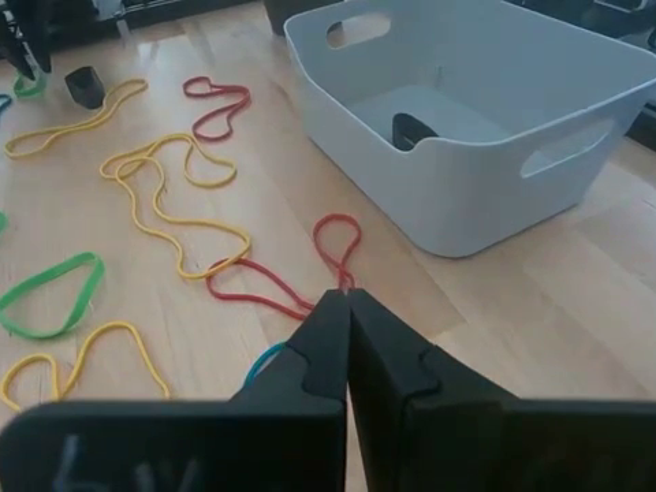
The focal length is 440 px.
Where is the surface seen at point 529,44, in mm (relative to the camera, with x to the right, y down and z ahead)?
(129, -130, 291)

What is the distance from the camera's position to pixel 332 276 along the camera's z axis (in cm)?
24.9

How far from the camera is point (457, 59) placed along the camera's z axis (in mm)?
351

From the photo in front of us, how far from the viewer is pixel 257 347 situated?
21.8 cm

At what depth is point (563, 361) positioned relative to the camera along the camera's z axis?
20.8cm

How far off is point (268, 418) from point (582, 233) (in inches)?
10.90

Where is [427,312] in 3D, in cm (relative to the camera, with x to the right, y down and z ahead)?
(5.0, 3.4, 22.9)

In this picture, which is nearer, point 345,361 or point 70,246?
point 345,361

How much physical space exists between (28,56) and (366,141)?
37.6cm

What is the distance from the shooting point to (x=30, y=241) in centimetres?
28.0

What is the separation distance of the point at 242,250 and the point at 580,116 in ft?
0.605

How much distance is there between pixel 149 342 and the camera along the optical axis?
0.730 feet

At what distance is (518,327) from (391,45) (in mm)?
245

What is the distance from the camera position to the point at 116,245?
0.274 m

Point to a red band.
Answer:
[283, 280]

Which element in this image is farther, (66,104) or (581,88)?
(66,104)

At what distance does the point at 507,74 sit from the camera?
0.314m
